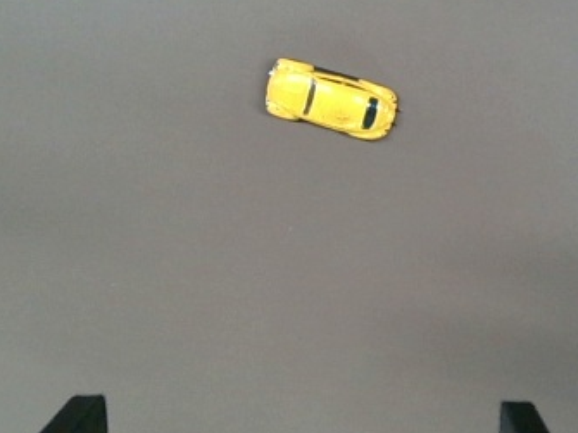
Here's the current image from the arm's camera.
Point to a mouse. There isn't a mouse in this view.
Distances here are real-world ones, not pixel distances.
Please estimate how far point [294, 397] lies from point [485, 376]. About 6.9 in.
What distance is point [14, 378] from the camera at? About 26.0 in.
Between the car at [332, 99] and point [102, 214], how far is it? About 9.2 in.
